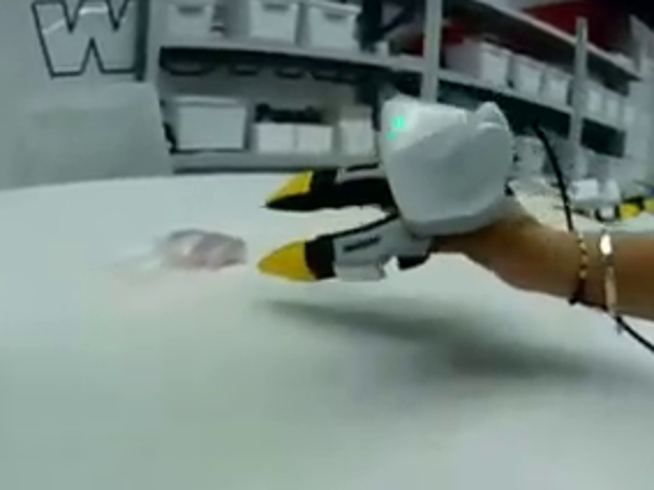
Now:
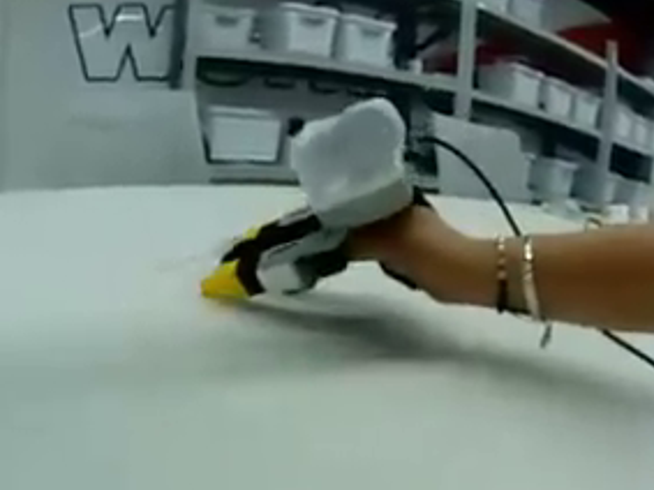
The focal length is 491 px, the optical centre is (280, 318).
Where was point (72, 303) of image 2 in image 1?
[30, 301]
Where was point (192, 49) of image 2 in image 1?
[156, 40]
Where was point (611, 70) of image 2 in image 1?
[581, 47]
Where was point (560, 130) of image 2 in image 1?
[530, 107]
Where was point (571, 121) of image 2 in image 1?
[541, 98]
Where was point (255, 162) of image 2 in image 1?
[221, 151]
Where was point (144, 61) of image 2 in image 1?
[108, 54]
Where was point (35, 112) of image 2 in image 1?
[2, 110]
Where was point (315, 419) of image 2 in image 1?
[260, 405]
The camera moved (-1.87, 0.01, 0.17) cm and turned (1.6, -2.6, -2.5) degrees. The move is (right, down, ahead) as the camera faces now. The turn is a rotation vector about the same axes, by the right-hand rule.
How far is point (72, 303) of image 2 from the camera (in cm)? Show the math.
Match in image 1: (30, 301)
Lens distortion: too large to triangulate
Estimated depth ≈ 37.0 cm
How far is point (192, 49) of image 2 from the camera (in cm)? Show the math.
Match in image 1: (156, 40)
Lens distortion: too large to triangulate
Estimated depth ≈ 192.3 cm
